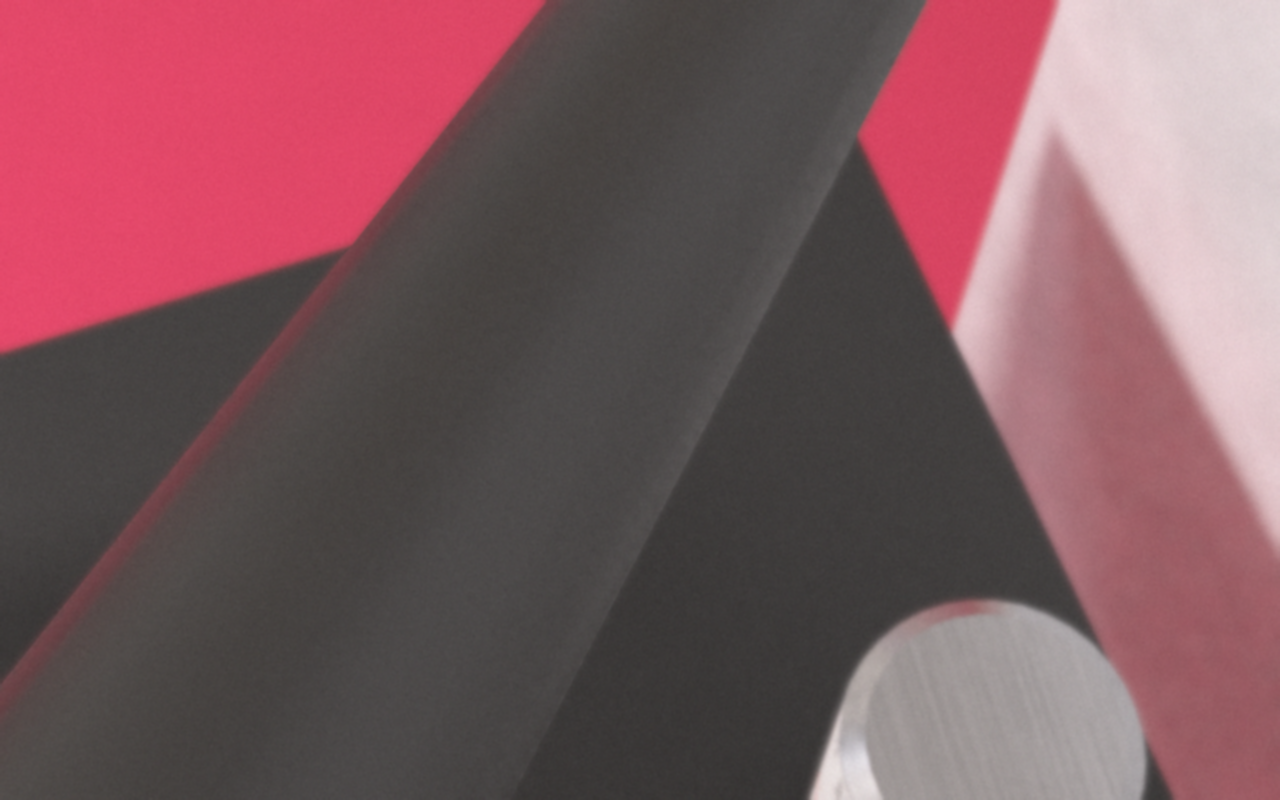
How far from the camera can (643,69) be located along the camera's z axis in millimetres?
223

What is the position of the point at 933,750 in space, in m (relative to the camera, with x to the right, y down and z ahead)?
(0.050, 0.060, 0.330)

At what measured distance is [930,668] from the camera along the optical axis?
0.336 m

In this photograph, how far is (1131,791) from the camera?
32.9 centimetres

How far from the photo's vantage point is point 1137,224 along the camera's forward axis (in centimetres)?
56.2

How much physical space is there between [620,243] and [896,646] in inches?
6.07

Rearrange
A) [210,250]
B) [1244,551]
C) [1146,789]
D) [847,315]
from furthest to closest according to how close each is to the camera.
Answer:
1. [210,250]
2. [1244,551]
3. [847,315]
4. [1146,789]

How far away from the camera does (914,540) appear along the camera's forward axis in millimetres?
489

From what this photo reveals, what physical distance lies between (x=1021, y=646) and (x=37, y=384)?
11.28 inches

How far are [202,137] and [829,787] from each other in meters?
0.999

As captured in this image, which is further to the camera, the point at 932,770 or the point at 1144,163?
the point at 1144,163

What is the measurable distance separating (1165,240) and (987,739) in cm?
25.6

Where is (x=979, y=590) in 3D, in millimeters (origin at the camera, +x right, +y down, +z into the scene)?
(85, 48, 483)

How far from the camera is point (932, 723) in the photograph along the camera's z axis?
33.2 cm

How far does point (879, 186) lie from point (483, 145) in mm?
331

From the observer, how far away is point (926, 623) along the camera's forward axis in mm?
341

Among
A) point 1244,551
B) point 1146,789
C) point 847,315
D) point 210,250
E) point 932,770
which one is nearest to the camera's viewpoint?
point 932,770

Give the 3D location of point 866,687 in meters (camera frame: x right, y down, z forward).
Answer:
(0.039, 0.050, 0.336)

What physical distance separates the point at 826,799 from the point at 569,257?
18.8 centimetres

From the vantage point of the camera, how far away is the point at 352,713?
161mm

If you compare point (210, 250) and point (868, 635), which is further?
point (210, 250)

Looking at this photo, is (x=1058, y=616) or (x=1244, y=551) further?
(x=1244, y=551)

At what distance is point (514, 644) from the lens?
0.176 m
